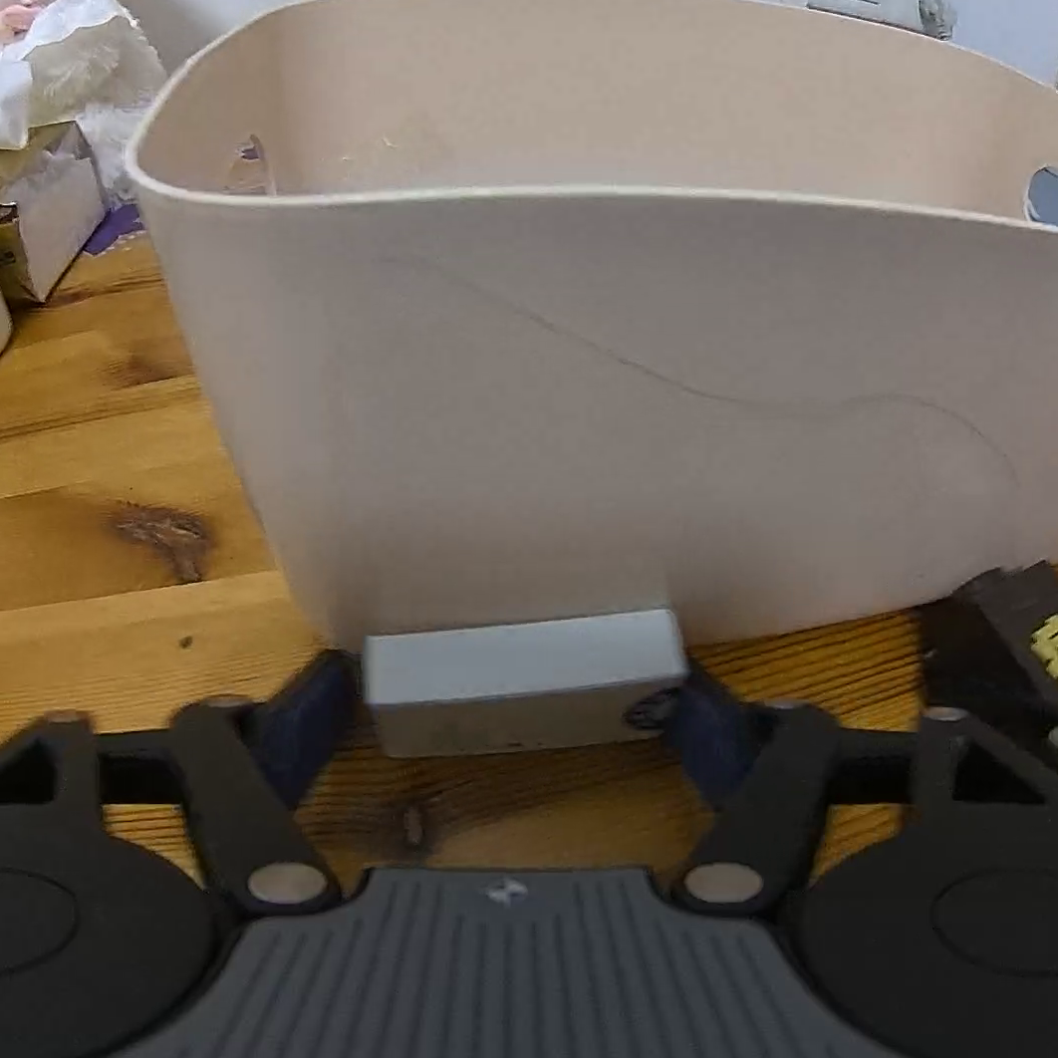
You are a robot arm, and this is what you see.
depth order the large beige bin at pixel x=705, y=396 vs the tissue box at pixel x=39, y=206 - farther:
tissue box
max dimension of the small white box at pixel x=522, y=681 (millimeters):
59
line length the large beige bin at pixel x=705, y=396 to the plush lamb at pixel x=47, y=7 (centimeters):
42
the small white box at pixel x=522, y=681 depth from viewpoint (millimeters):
131
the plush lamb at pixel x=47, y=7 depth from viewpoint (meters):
0.29
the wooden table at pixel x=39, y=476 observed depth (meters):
0.22
